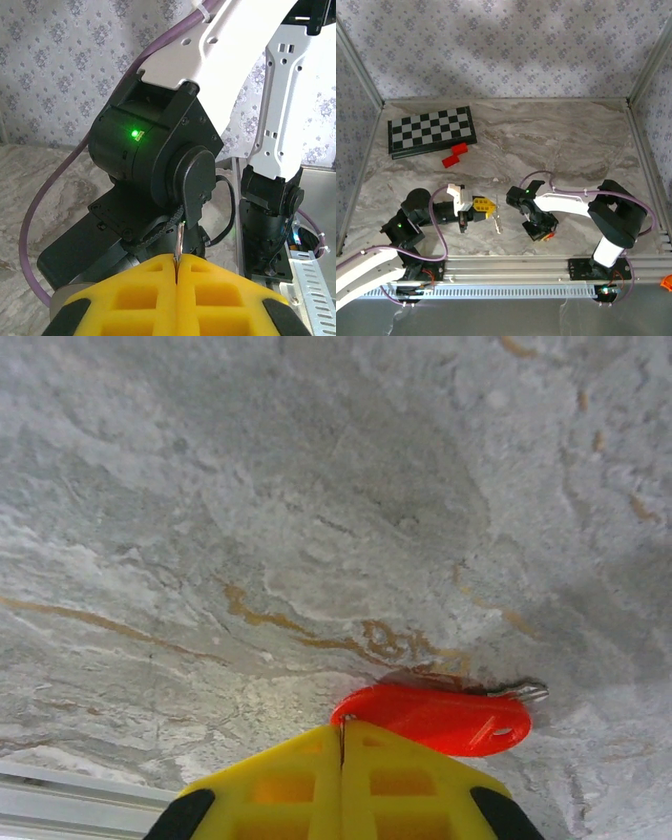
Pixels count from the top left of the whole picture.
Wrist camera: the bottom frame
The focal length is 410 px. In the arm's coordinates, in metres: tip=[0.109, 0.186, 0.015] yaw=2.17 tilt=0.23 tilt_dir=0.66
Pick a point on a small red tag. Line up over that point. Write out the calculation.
Small red tag: at (436, 717)
Going straight down, the gripper lands at: (341, 717)
Offset right in the image ≈ 0.022 m
Offset up in the image ≈ 0.003 m
Image right, in the arm's axes = (cos(yaw), sin(yaw)) = (cos(2.17), sin(2.17)) = (-0.564, 0.826)
Image up, in the arm's axes = (-sin(yaw), cos(yaw)) = (-0.826, -0.564)
Move = offset right * image right + offset up * image up = 0.022 * (-0.564, 0.826) + 0.003 * (-0.826, -0.564) = (-0.015, 0.016) m
New position = tip + move = (0.109, 0.186) + (-0.015, 0.016) = (0.094, 0.202) m
Length of the move = sqrt((-0.015)^2 + 0.016^2) = 0.022 m
Already lined up (within 0.02 m)? 0.022 >= 0.02, so no
